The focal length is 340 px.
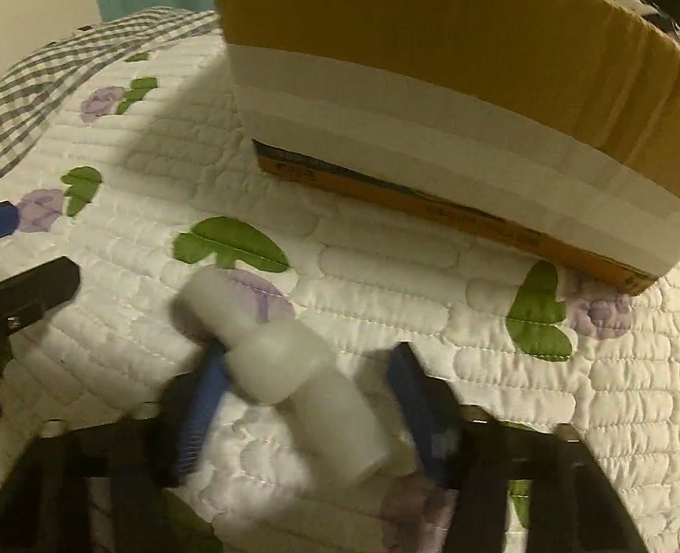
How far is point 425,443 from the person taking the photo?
84mm

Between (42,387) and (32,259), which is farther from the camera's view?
(32,259)

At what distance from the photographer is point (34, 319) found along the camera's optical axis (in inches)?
3.39

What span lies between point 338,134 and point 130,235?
111 millimetres

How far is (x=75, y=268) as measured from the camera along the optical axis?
10.8cm

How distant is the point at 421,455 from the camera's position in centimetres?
8.5

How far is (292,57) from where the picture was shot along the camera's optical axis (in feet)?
0.306

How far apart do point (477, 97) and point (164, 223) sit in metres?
0.145

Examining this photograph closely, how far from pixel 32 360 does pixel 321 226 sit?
0.153 metres

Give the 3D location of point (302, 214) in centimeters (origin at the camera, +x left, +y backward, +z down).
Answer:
(1.7, -15.6, -2.9)

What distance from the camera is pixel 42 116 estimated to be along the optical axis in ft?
0.602

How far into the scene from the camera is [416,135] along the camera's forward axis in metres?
0.103

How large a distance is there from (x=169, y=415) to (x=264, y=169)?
0.400ft

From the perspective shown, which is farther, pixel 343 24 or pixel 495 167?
pixel 495 167

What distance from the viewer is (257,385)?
10.1cm

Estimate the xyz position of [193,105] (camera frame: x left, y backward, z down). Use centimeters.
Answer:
(9.4, -18.6, -11.1)

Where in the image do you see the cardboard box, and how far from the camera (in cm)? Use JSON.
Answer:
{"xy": [448, 54], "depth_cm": 7.4}

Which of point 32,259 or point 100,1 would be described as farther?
point 100,1
